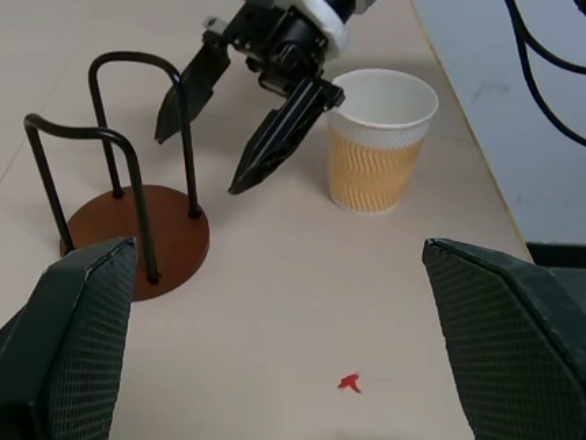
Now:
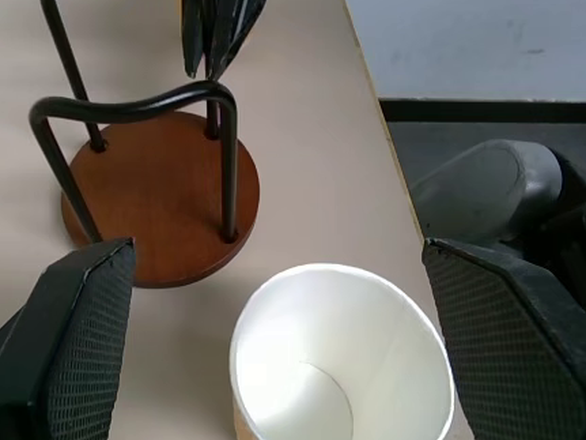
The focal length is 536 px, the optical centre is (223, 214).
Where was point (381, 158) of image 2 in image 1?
hidden
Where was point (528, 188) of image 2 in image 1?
out of view
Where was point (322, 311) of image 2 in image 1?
out of view
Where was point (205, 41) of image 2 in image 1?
moved
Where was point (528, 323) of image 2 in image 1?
on the gripper
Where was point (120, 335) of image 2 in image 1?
on the gripper
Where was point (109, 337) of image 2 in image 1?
on the gripper
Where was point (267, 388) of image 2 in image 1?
out of view
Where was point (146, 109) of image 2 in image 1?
moved
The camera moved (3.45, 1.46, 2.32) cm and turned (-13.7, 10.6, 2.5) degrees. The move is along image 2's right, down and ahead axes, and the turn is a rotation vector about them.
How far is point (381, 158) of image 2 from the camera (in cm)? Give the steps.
Match in image 1: hidden, so can't triangulate
Depth by eye ≈ 33.4 cm
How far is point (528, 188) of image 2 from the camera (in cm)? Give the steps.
Match in image 1: out of view, so can't triangulate
Depth by eye ≈ 42.5 cm
